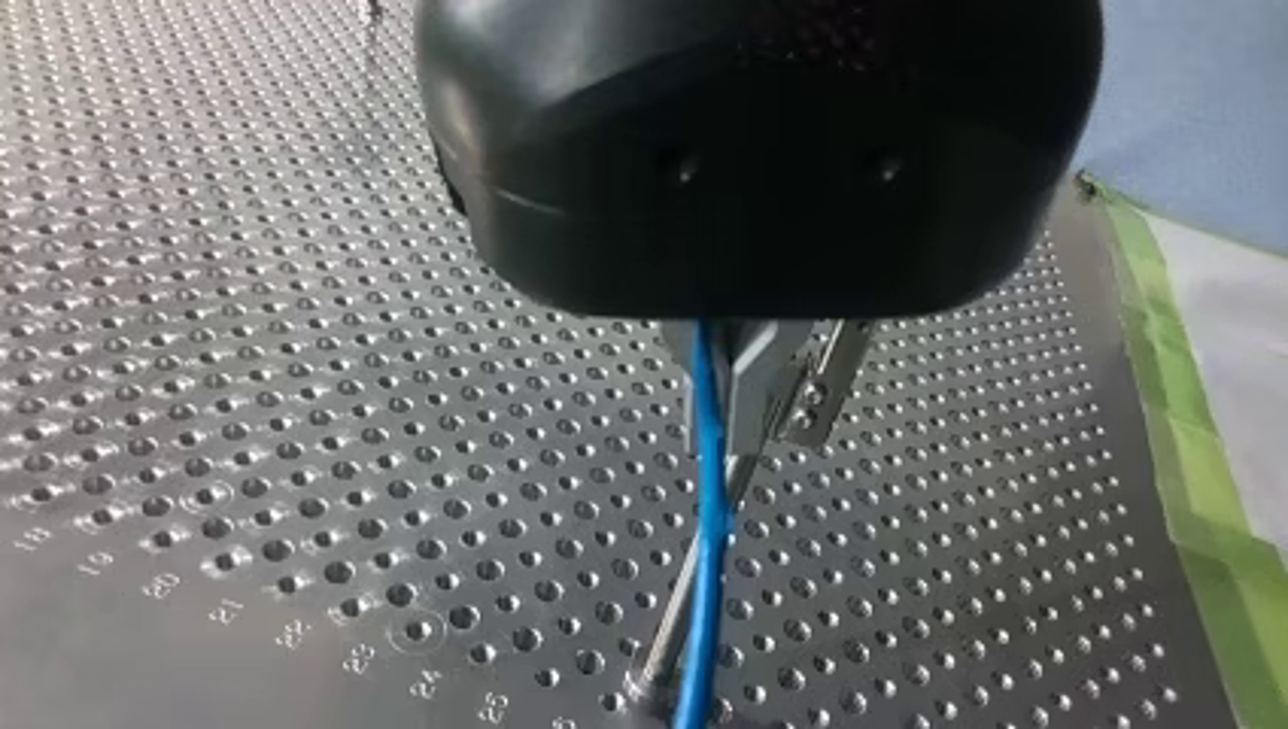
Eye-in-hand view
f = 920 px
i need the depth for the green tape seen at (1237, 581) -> 38.1 cm
